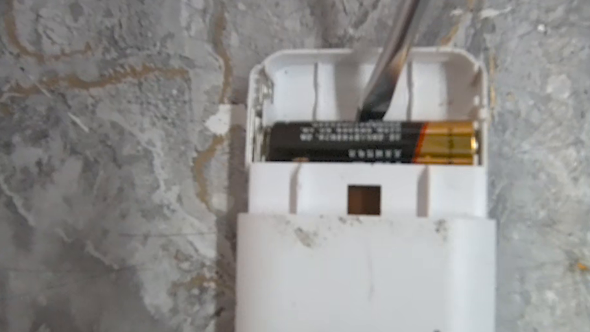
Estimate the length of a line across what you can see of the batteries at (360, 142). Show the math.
Physical span ≈ 4.5 cm
Endpoints: (263, 142), (477, 142)
Span in pixels = 477 - 263 = 214 px
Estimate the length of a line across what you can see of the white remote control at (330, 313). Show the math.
Physical span ≈ 5.2 cm
Endpoints: (235, 312), (495, 315)
Span in pixels = √((495 - 235)² + (315 - 312)²) = 260 px
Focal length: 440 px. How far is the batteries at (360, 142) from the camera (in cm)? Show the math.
Depth = focal length × physical span / span in pixels = 440 × 4.5 / 214 = 9.3 cm
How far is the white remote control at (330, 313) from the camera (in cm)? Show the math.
Depth = focal length × physical span / span in pixels = 440 × 5.2 / 260 = 8.8 cm
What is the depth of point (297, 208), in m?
0.089
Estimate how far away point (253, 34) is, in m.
0.107
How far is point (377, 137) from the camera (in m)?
0.092
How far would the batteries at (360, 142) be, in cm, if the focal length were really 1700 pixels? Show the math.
Depth = focal length × physical span / span in pixels = 1700 × 4.5 / 214 = 35.7 cm
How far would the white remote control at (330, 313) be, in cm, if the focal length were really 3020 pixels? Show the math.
Depth = focal length × physical span / span in pixels = 3020 × 5.2 / 260 = 60.4 cm
